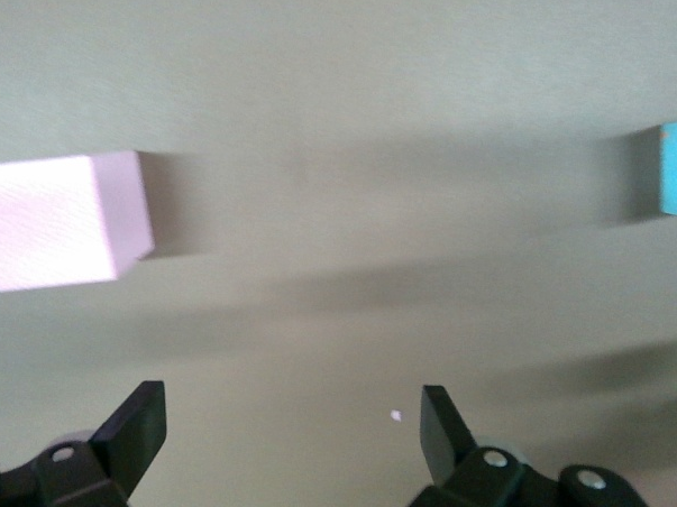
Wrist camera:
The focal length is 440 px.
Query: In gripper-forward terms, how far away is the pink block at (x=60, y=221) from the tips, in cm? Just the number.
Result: 4.4
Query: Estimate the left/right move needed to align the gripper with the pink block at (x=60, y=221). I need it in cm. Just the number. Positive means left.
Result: +11.2
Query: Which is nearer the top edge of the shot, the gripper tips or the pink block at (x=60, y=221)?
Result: the pink block at (x=60, y=221)
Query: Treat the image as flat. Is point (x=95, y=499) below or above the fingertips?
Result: below
